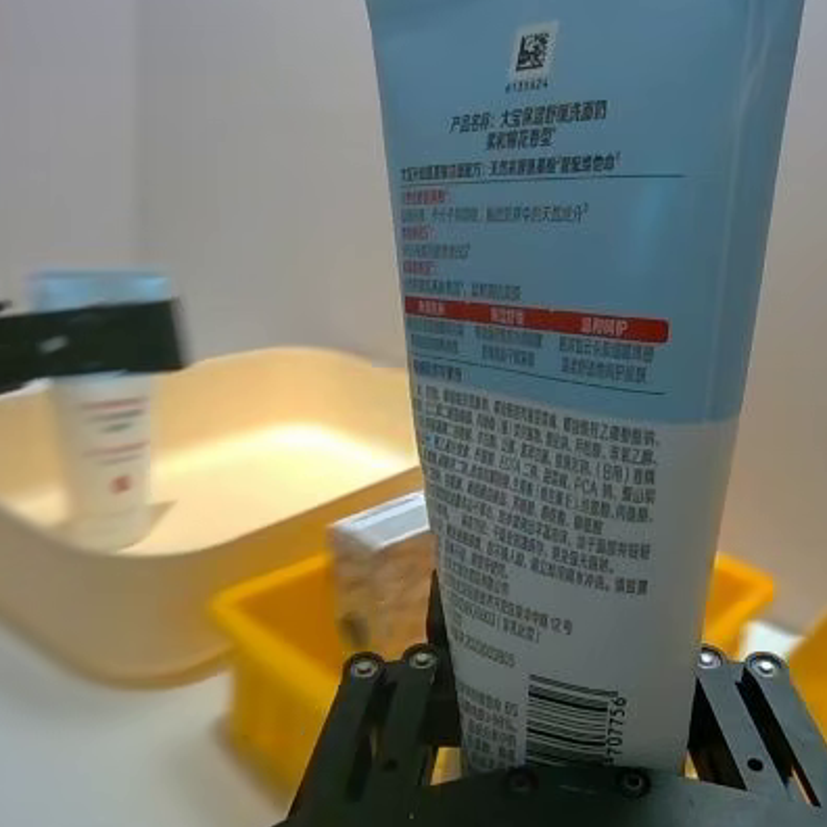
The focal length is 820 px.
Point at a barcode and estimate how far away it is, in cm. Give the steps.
Location: (573, 725)
Opposite edges: (527, 719), (623, 719)
Apparent span = 623 - 527 = 96 px
Real span ≈ 1.5 cm
Distance from the camera = focal length * real span / apparent span = 820 * 1.5 / 96 = 12.8 cm
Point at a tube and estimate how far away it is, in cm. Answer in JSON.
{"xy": [585, 84], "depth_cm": 10.5}
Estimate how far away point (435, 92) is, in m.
0.116
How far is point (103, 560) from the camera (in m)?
0.377
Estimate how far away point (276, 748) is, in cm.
35.4
